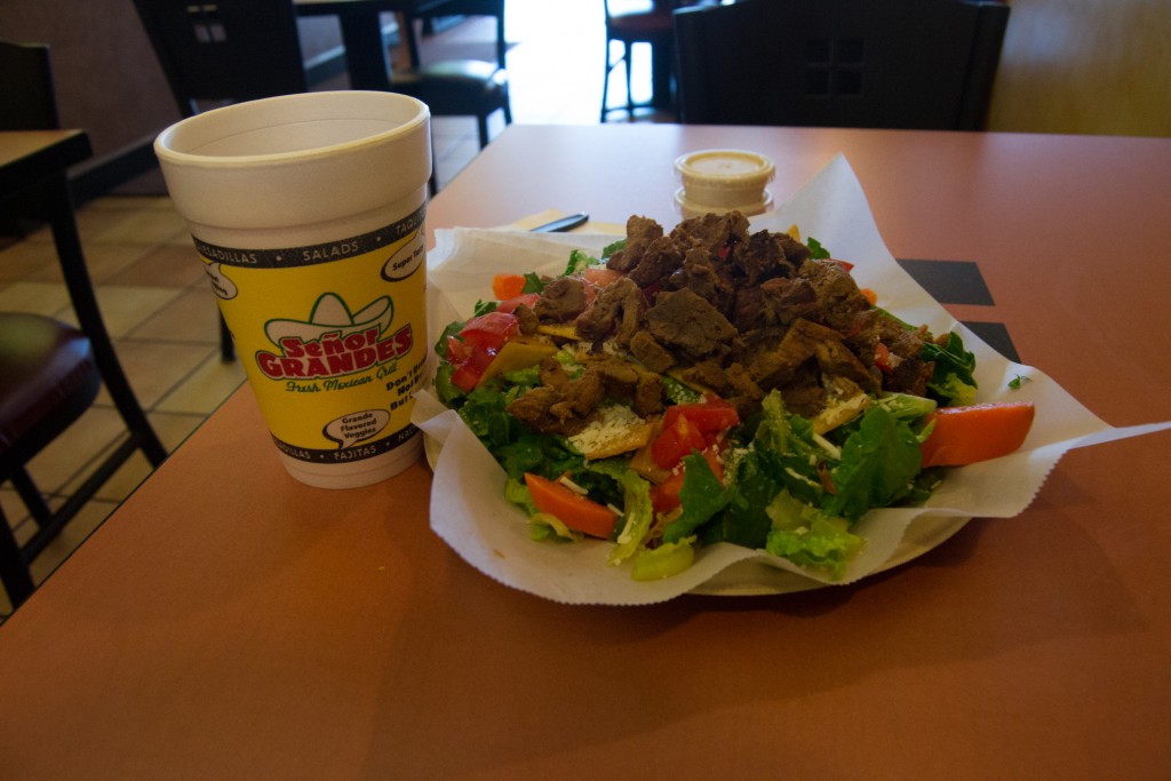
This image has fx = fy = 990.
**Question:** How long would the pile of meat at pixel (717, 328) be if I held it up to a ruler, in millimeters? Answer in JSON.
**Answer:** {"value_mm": 165}

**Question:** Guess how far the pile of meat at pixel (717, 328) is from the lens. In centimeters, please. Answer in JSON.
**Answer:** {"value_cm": 40.8}

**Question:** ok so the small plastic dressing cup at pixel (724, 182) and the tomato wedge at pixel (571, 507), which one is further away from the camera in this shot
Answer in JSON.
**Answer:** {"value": "small plastic dressing cup"}

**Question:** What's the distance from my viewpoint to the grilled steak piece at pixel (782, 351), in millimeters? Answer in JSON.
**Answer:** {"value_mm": 395}

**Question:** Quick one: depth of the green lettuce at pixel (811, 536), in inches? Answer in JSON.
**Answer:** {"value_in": 14.1}

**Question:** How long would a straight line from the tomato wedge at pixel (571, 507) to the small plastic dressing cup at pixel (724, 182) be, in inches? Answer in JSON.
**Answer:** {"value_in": 13.2}

